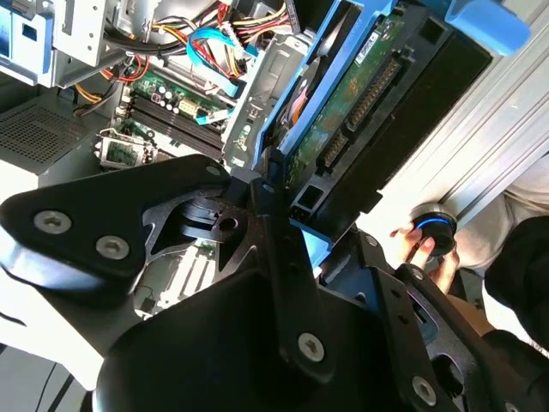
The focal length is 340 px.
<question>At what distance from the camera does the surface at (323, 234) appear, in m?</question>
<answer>0.125 metres</answer>
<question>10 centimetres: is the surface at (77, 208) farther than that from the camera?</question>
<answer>nope</answer>
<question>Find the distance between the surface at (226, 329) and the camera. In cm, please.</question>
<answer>6.9 centimetres</answer>
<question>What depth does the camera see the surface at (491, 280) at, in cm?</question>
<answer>79.2 centimetres</answer>
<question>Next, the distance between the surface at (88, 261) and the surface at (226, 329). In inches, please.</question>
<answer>1.2 inches</answer>
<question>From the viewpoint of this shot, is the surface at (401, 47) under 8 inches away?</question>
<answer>yep</answer>
